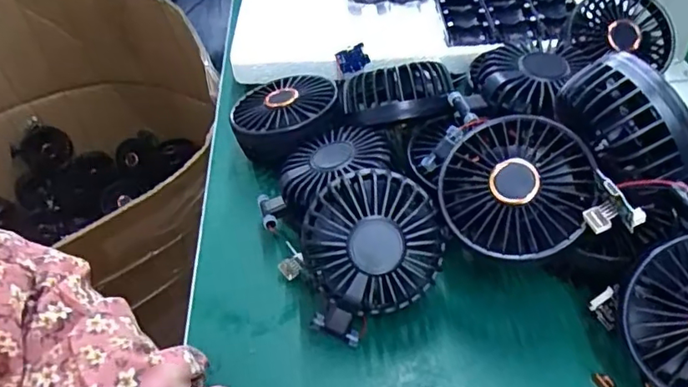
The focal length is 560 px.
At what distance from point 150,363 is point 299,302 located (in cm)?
11.3

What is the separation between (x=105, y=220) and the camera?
0.56 metres

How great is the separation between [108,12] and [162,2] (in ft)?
0.66

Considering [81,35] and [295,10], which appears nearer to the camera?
[295,10]

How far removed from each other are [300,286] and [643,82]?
0.24m

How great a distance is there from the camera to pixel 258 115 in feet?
1.50

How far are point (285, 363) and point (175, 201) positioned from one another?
318 millimetres

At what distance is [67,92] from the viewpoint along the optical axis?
1358mm

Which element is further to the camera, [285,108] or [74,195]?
[74,195]

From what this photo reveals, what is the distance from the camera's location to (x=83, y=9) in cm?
122.9

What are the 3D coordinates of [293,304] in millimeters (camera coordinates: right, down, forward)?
(-33, 73, 371)

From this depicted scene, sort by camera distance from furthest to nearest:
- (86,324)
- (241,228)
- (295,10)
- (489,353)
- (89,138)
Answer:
(89,138), (295,10), (241,228), (489,353), (86,324)

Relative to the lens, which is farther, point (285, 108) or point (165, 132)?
point (165, 132)

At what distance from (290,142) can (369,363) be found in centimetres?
18.0

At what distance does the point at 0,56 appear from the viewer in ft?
4.30

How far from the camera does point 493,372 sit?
0.33 metres

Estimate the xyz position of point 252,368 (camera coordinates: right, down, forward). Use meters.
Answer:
(-0.056, 0.106, 0.341)

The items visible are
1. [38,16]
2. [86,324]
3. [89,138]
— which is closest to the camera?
[86,324]

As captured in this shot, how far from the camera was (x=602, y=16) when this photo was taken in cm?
49.8

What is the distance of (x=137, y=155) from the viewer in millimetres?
1360

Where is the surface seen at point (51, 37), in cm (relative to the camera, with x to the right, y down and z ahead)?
(-67.8, -36.1, 129.9)

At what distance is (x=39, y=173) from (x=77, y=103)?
0.678ft

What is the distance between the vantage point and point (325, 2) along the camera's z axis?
1.04 m
